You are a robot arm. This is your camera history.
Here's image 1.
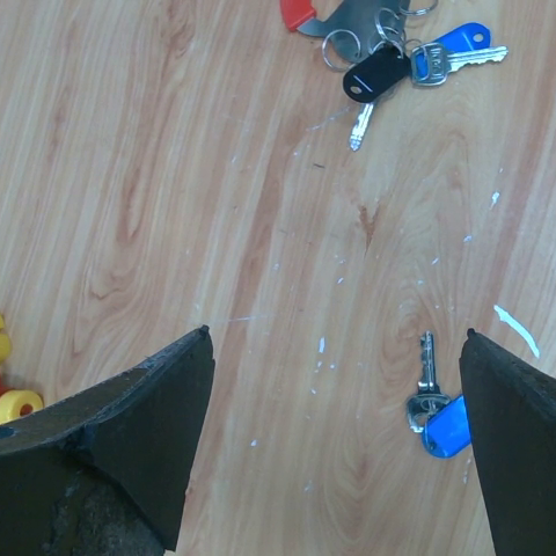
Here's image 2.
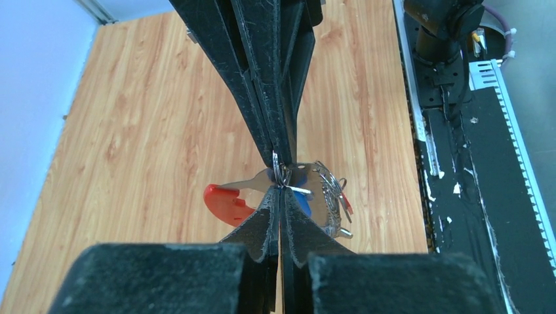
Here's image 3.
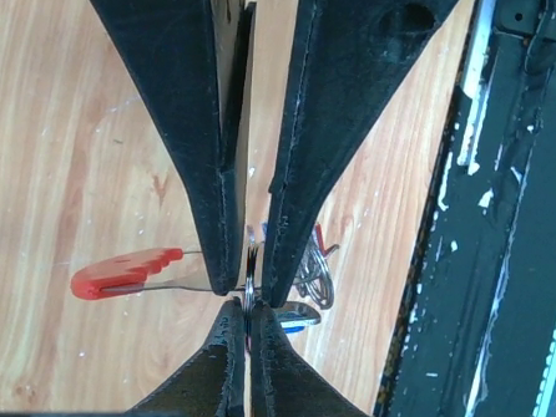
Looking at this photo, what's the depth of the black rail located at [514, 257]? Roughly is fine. 43 centimetres.
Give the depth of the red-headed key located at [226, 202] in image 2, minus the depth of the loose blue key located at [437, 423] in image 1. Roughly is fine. -9 centimetres.
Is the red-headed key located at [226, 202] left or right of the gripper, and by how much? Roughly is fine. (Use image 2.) Left 3 centimetres.
